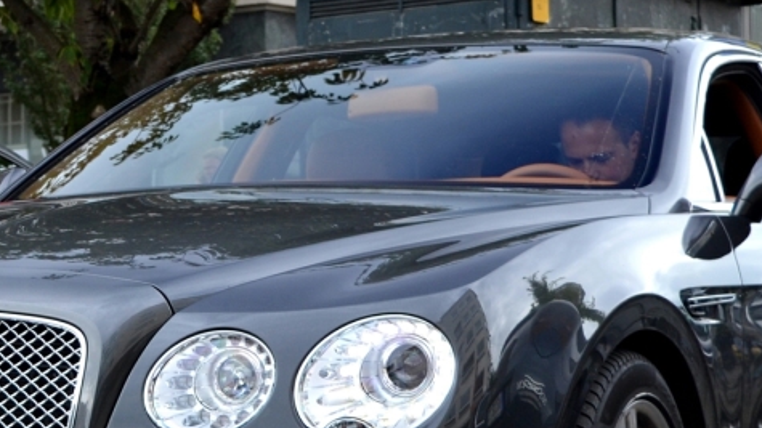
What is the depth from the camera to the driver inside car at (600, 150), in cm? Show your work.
Opposite edges: (560, 146), (641, 146)
True span across the line of sight ≈ 17.5 cm
Span in the image = 641 - 560 = 81 px
Focal length ≈ 2300 px
Distance from the camera = focal length · true span / span in the image = 2300 · 17.5 / 81 = 496.9 cm
